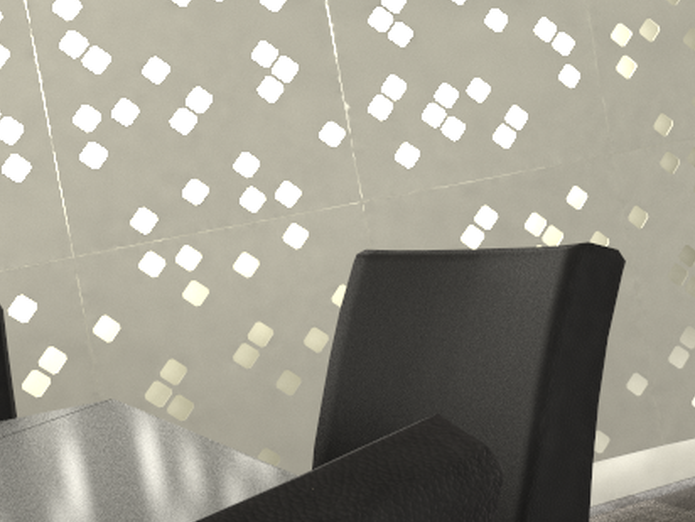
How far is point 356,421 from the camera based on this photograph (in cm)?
126

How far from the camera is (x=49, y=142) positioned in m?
2.84

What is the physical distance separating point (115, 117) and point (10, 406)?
1369 millimetres

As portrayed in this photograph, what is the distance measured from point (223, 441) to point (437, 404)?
1845 mm

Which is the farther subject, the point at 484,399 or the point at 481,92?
the point at 481,92

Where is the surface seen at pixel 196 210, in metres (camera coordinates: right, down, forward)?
(-0.30, -0.10, 2.95)

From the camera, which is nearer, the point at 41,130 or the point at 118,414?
the point at 118,414

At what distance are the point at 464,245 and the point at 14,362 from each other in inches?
37.1

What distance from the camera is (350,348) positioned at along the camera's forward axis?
1.29 meters

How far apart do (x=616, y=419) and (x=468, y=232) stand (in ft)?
1.72

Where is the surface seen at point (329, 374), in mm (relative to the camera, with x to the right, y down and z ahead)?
(-15, 98, 1308)

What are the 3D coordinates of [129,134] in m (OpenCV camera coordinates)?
(-0.42, -0.24, 2.90)

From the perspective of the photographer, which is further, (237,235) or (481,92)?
(481,92)

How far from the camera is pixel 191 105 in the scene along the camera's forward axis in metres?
3.00

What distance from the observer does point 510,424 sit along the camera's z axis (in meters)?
0.99

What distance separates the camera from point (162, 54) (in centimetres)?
291

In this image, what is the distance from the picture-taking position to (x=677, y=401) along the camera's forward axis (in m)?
3.30

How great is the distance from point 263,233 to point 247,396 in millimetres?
323

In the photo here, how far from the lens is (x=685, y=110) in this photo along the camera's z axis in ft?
10.9

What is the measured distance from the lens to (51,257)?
283cm

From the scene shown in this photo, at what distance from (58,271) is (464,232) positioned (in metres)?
0.88

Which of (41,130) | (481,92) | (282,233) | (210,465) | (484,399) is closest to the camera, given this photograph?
(210,465)

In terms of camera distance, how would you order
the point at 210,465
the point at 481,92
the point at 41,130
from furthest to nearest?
the point at 481,92 > the point at 41,130 > the point at 210,465
